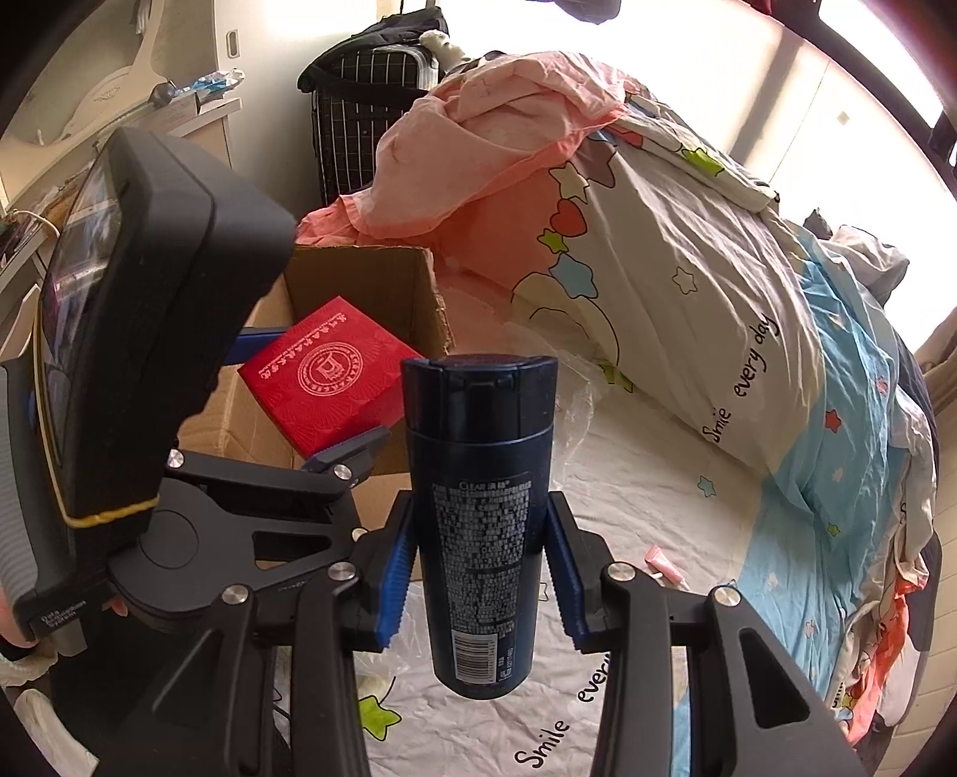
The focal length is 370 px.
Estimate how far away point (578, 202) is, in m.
0.38
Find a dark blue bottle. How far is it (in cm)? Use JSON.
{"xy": [479, 416], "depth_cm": 8.5}
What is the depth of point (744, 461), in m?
0.44
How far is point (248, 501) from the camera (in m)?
0.10
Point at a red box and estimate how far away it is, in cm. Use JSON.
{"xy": [327, 381], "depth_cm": 15.0}
